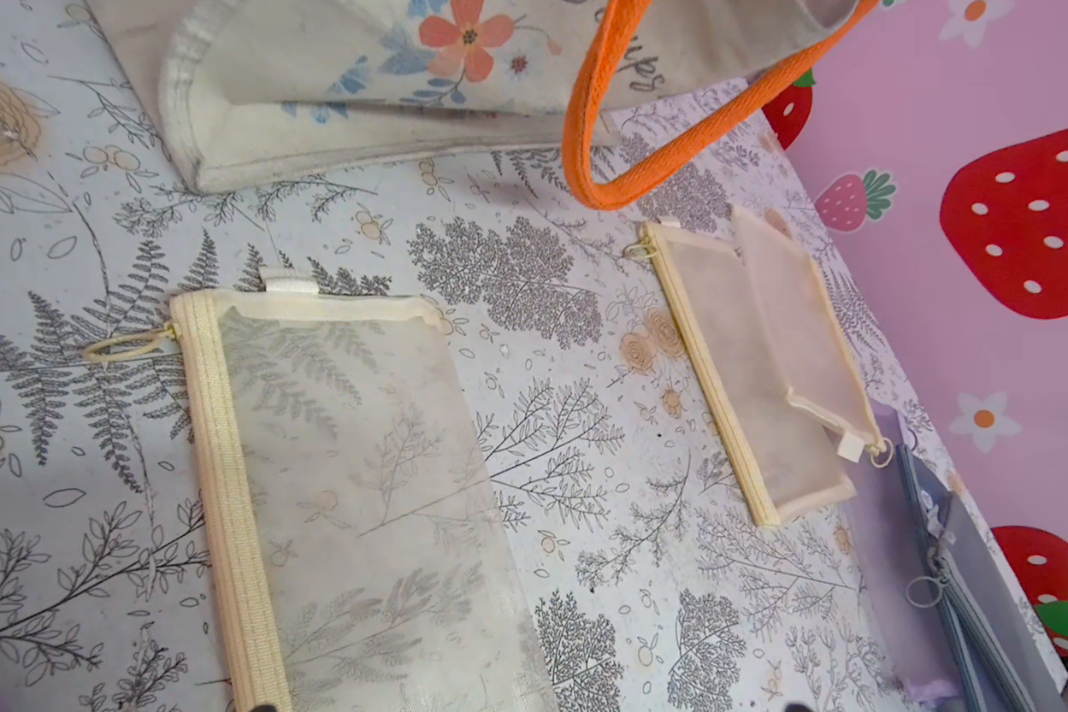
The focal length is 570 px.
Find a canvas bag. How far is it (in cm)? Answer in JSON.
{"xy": [338, 15], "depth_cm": 22.4}
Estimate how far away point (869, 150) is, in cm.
67.3
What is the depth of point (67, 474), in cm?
19.2
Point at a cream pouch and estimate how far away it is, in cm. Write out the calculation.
Position in the image: (378, 628)
Opposite edges: (218, 611), (510, 557)
Span in pixels = √((510 - 218)² + (611 - 557)²) = 297 px
Real span ≈ 11.8 cm
Depth = focal length × real span / span in pixels = 570 × 11.8 / 297 = 22.6 cm
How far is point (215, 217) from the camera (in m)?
0.257
